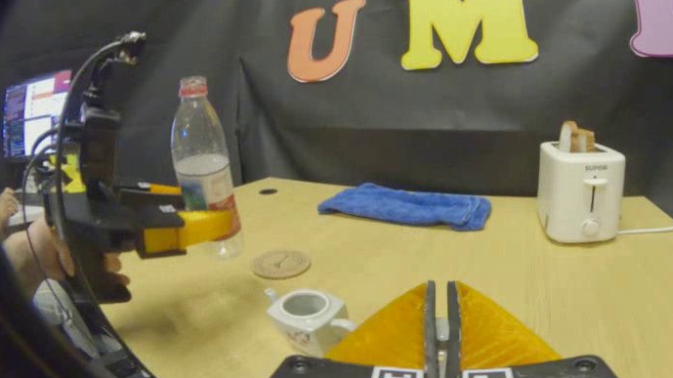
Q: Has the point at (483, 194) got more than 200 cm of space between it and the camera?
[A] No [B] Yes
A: [A]
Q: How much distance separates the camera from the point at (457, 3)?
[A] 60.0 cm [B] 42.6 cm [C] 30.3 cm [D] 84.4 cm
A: [A]
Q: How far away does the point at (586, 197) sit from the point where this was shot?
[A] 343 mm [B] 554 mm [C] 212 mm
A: [A]
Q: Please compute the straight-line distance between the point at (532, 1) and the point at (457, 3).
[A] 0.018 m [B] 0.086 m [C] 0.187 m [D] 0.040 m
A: [C]
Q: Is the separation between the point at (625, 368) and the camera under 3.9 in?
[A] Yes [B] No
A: [B]
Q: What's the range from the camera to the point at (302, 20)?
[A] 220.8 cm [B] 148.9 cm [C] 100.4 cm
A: [C]
